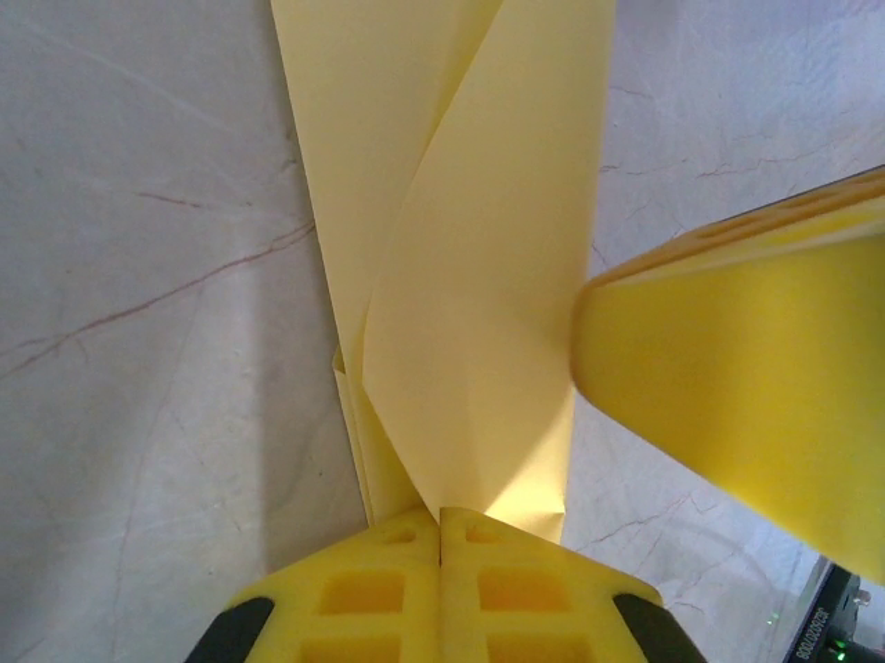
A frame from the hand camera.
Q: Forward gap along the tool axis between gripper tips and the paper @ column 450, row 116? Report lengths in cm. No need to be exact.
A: 2
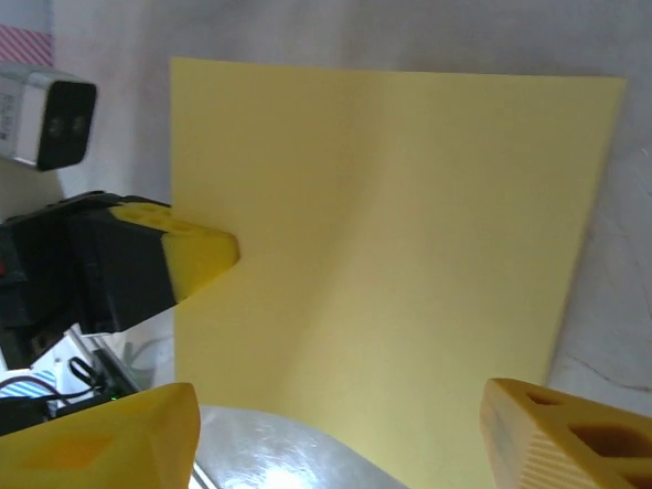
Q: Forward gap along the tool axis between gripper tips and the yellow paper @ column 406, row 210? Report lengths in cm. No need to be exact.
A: 11
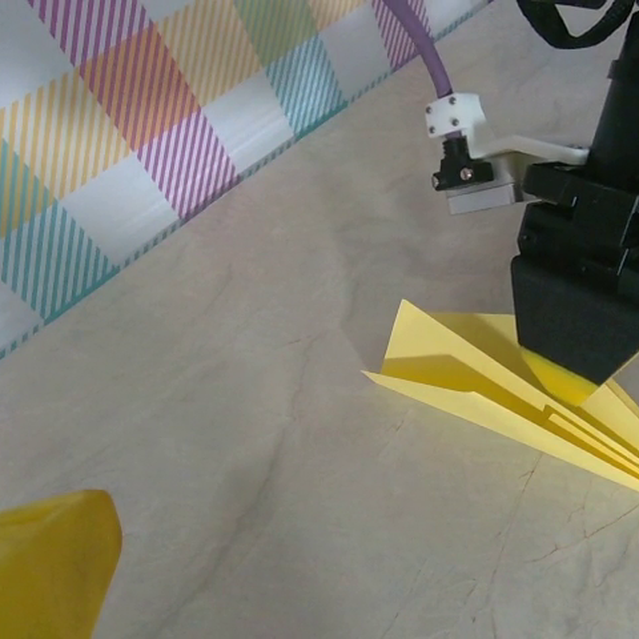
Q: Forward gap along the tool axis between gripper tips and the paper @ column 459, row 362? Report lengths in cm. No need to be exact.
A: 17
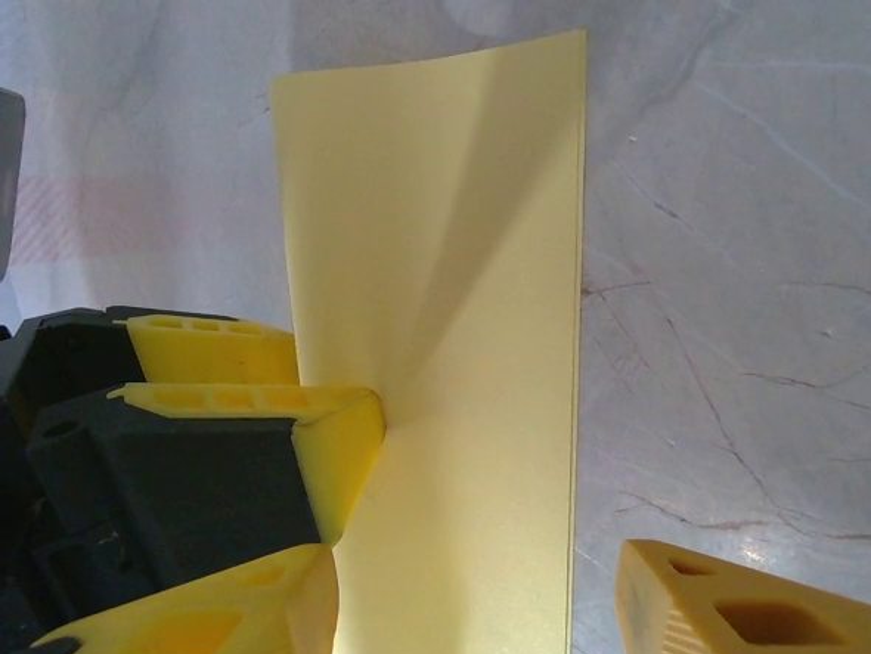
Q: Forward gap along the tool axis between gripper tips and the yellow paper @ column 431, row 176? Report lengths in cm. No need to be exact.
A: 8
